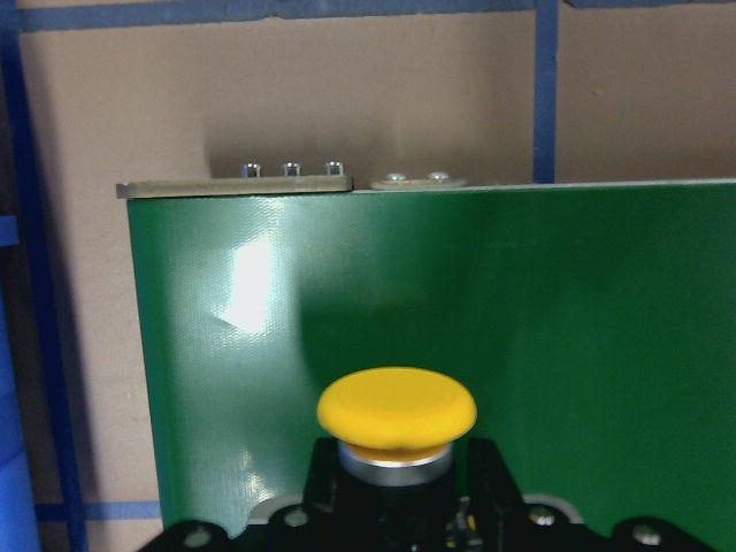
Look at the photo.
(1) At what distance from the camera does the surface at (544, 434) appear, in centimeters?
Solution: 19.5 cm
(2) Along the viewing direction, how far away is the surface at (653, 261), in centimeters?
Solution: 18.4 cm
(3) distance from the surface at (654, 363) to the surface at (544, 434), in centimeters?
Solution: 4.7 cm
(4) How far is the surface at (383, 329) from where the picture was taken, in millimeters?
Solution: 189 mm
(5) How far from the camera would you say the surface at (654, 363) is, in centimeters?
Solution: 19.1 cm
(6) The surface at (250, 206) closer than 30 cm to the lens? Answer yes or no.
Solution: yes
